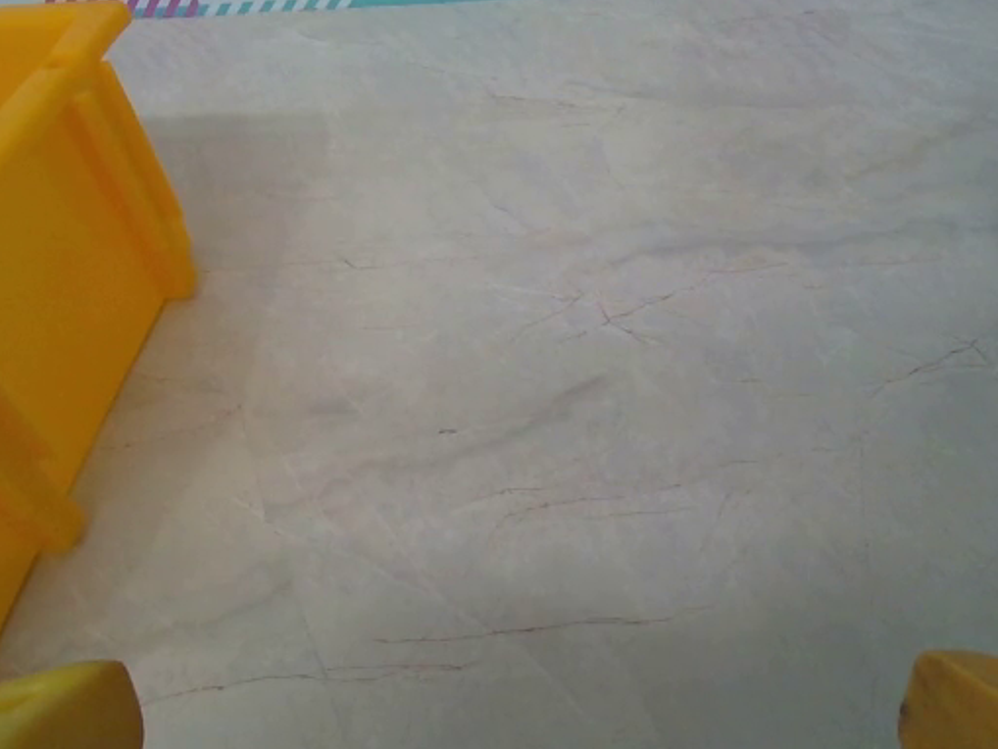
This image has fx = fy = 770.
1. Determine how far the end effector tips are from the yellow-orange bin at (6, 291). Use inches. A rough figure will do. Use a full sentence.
From the end effector fingertips to the yellow-orange bin at (6, 291) it is 6 inches.
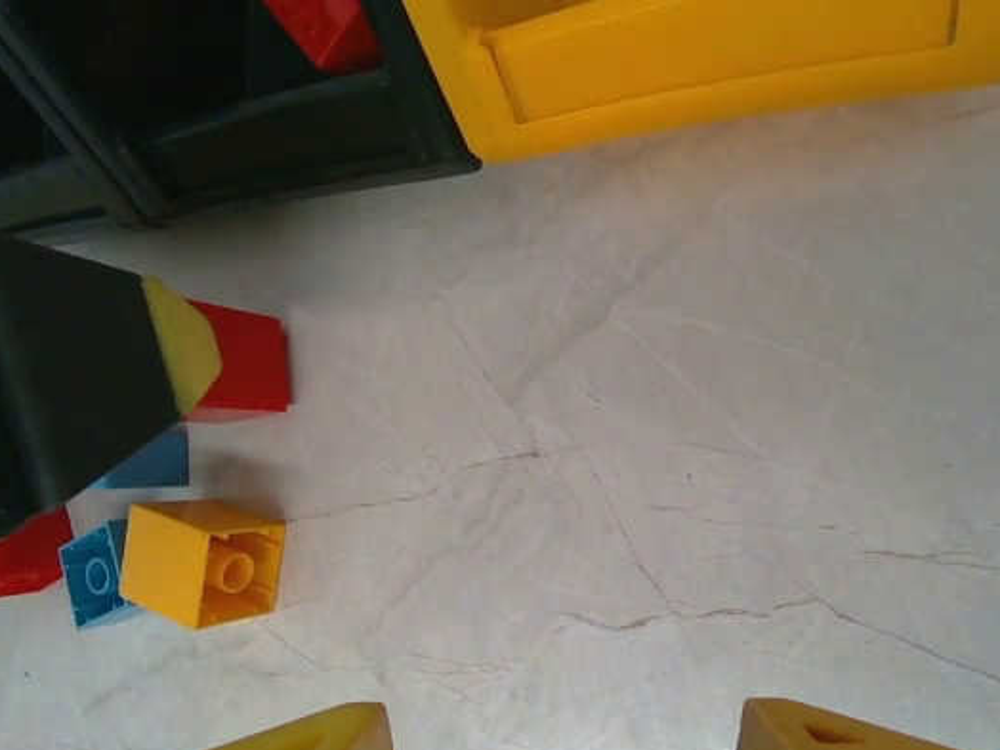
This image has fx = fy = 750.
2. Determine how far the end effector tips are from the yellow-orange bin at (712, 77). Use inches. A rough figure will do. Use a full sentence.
From the end effector fingertips to the yellow-orange bin at (712, 77) it is 5 inches.
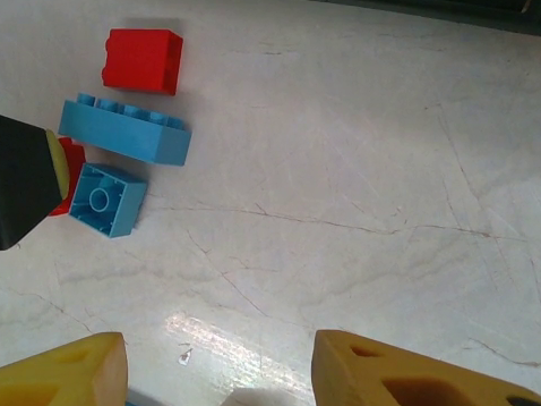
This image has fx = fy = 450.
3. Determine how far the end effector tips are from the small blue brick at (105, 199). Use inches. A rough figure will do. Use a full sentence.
From the end effector fingertips to the small blue brick at (105, 199) it is 7 inches.
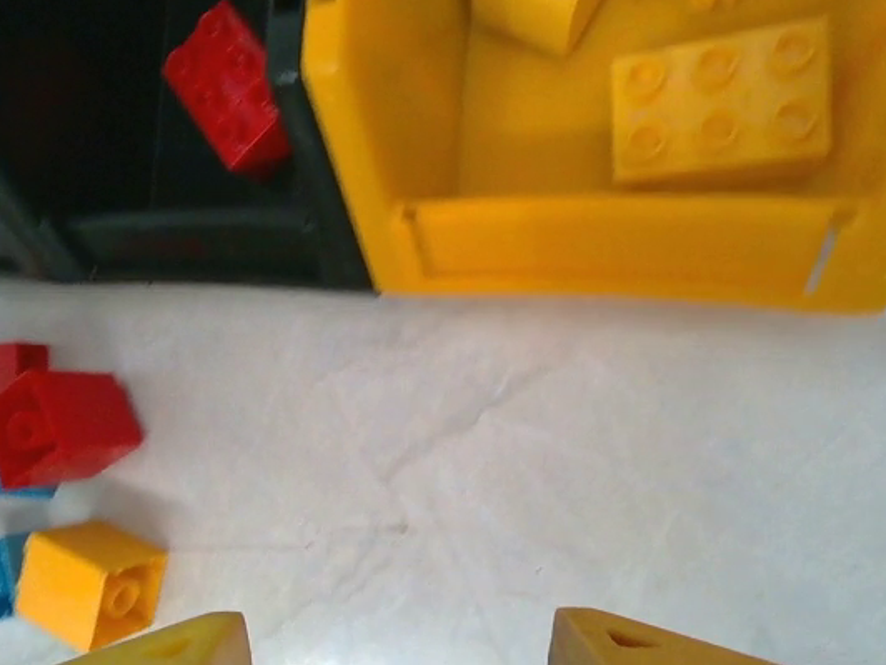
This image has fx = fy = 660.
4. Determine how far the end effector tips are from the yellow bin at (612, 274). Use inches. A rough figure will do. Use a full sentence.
From the end effector fingertips to the yellow bin at (612, 274) it is 4 inches.
